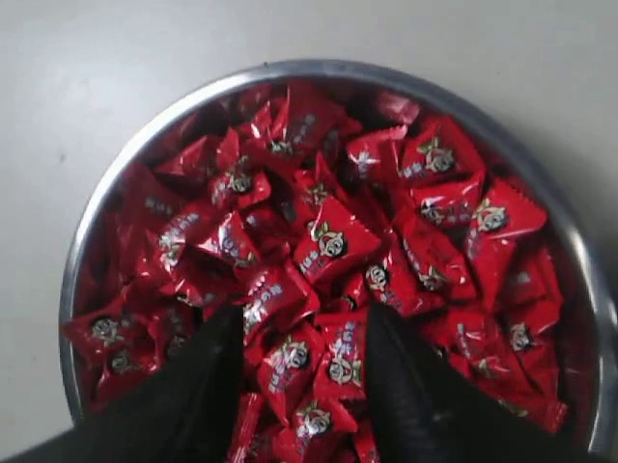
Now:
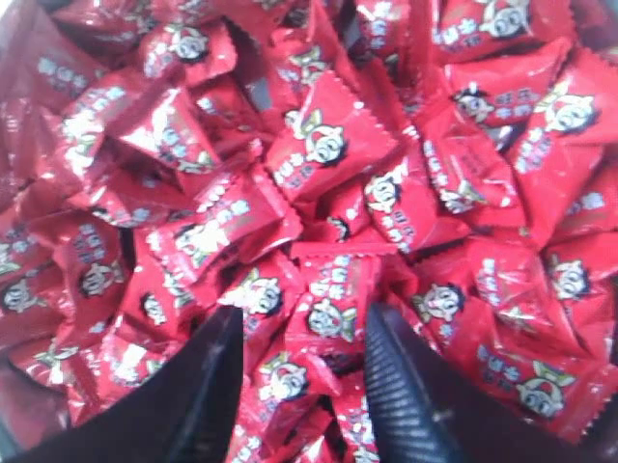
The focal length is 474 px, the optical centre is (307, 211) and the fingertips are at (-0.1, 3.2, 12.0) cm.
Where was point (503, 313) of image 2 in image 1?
[475, 365]
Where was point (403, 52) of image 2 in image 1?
[382, 181]
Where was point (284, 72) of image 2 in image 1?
[303, 198]
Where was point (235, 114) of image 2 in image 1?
[271, 226]
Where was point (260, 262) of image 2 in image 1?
[293, 330]
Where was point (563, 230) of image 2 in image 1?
[509, 299]
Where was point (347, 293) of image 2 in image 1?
[354, 349]
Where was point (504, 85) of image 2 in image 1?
[448, 201]
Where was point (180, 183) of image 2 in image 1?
[235, 275]
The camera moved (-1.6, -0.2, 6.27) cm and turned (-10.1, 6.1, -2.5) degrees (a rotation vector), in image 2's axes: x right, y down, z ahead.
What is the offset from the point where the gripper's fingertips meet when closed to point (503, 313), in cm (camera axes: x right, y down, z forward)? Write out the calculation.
Same point in image 1: (475, 365)
Lens distortion: small
Corrected for the turn = (475, 365) rotated by (10.1, -6.1, 2.5) degrees = (410, 279)
Disparity in x = 410 − 503 = -93 px
Pixels from centre = 410 − 307 = 103 px
Depth = (focal length × move right − pixels from centre × move ahead) / disparity = (474 × (-1.6) − 103 × 6.27) / (-93) = (-758.4 − 645.81) / (-93) = -1404.21 / (-93) = 15.1 cm
Right of the camera = (x − centre x) × depth / focal length = (503 − 307) × 15.1 / 474 = 6.2 cm
Down from the camera = (y − centre y) × depth / focal length = (313 − 211) × 15.1 / 474 = 3.2 cm
Offset = (right, down, depth) − fingertips = (6.2, 3.2, 15.1) − (-0.1, 3.2, 12.0) = (6.3, 0.0, 3.1) cm
Would closing now pinch that exact spot? no
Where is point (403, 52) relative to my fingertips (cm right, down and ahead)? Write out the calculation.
Same point in image 1: (382, 181)
Lens distortion: small
Corrected for the turn = (382, 181) rotated by (10.1, -6.1, 2.5) degrees = (335, 98)
Disparity in x = 335 − 403 = -68 px
Pixels from centre = 335 − 307 = 28 px
Depth = (focal length × move right − pixels from centre × move ahead) / disparity = (474 × (-1.6) − 28 × 6.27) / (-68) = (-758.4 − 175.56) / (-68) = -933.96 / (-68) = 13.7 cm
Right of the camera = (x − centre x) × depth / focal length = (403 − 307) × 13.7 / 474 = 2.8 cm
Down from the camera = (y − centre y) × depth / focal length = (52 − 211) × 13.7 / 474 = -4.6 cm
Offset = (right, down, depth) − fingertips = (2.8, -4.6, 13.7) − (-0.1, 3.2, 12.0) = (2.9, -7.8, 1.7) cm
Would closing now pinch that exact spot? no
